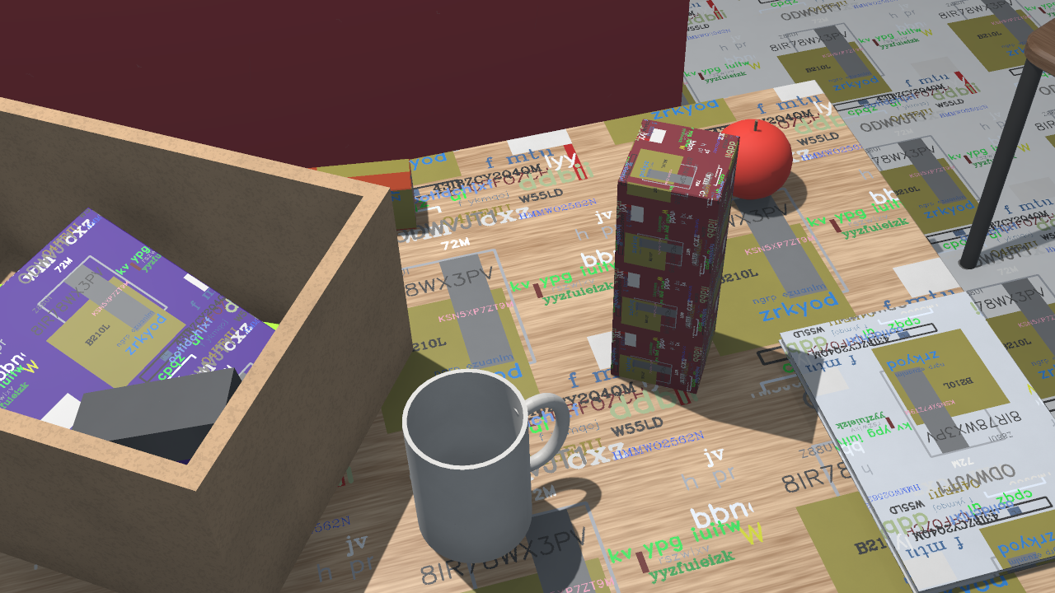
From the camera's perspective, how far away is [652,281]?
86.2 centimetres

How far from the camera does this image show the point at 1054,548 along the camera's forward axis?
2.720 ft

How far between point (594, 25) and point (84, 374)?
851 mm

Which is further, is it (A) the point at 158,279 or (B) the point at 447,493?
(A) the point at 158,279

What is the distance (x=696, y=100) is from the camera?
8.120ft

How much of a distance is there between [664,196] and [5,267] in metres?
0.578

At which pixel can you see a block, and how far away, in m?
[159,413], 0.785 m

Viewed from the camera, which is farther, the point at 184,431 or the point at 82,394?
the point at 82,394

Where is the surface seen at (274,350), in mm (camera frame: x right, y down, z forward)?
(-153, 33, 752)

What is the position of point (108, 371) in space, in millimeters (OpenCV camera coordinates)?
(-287, 52, 854)

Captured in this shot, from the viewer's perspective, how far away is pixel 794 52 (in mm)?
2575

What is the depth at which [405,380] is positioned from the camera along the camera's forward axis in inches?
37.49

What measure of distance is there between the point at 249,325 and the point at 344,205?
11.3 centimetres

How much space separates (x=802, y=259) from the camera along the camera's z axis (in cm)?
102.9

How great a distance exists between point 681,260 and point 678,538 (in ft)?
0.623

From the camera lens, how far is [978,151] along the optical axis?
2.350m

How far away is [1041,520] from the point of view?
84.4 cm

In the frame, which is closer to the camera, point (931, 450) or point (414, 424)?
point (414, 424)
